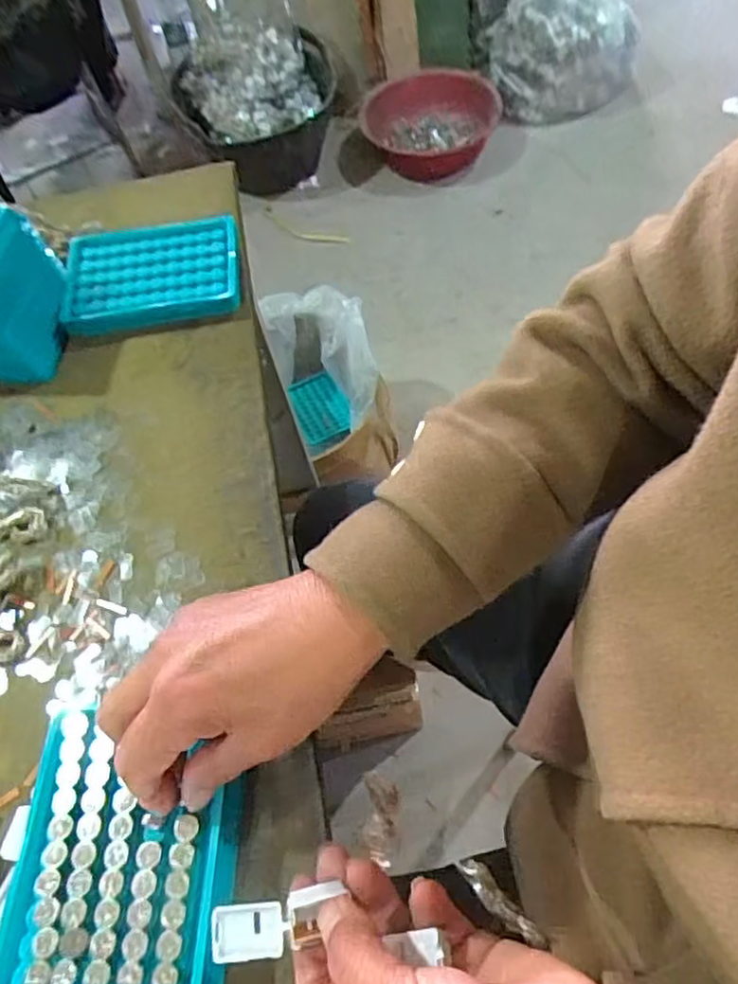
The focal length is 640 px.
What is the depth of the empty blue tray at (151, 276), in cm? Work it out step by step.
Opposite edges: (64, 295), (242, 270)
True span ≈ 14.1 cm
Span in pixels = √((242 − 64)² + (295 − 270)²) = 180 px
Distance from the camera = focal length × true span ÷ span in pixels = 640 × 14.1 ÷ 180 = 50.1 cm
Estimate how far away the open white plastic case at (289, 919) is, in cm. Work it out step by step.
Opposite edges: (211, 924), (347, 891)
True span ≈ 5.6 cm
Span in pixels = √((347 − 211)² + (924 − 891)²) = 140 px
Distance from the camera = focal length × true span ÷ span in pixels = 640 × 5.6 ÷ 140 = 25.6 cm
